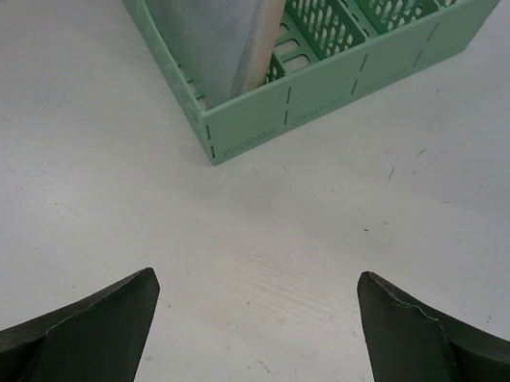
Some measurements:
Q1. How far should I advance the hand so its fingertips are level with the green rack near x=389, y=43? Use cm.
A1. 26.9 centimeters

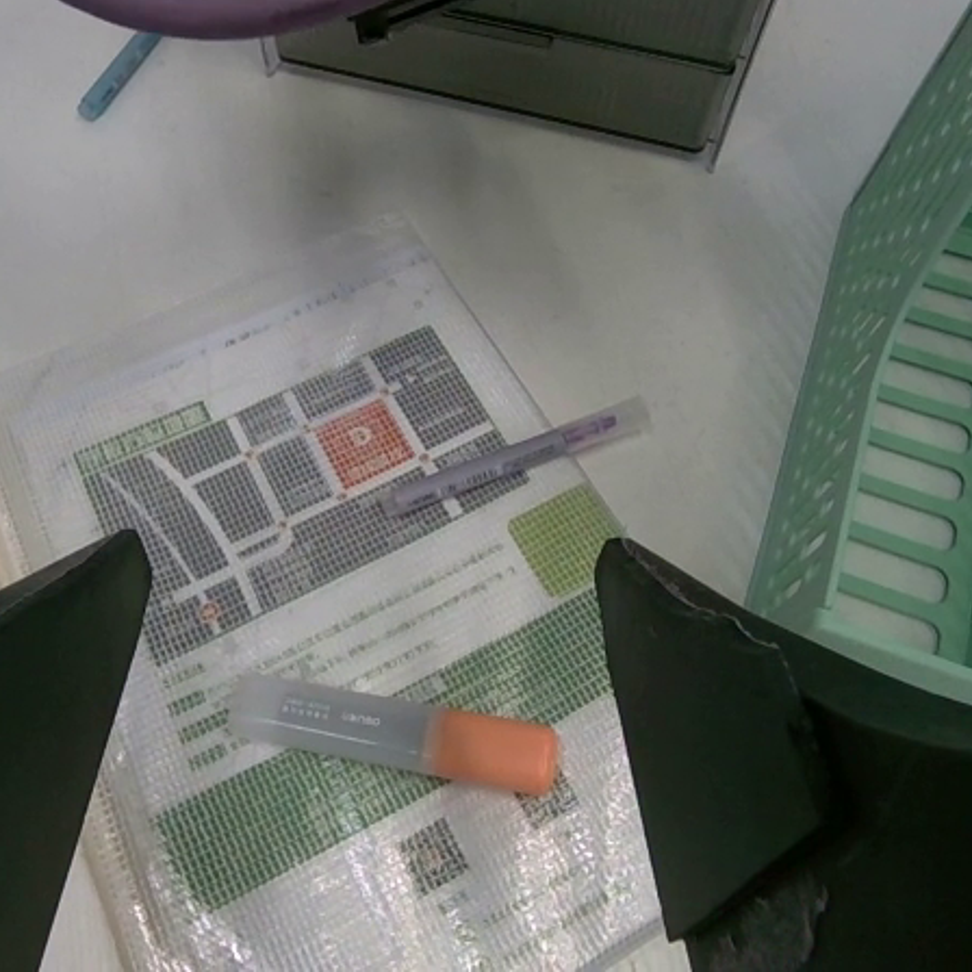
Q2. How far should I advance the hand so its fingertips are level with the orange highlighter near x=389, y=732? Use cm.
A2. 3.5 centimeters

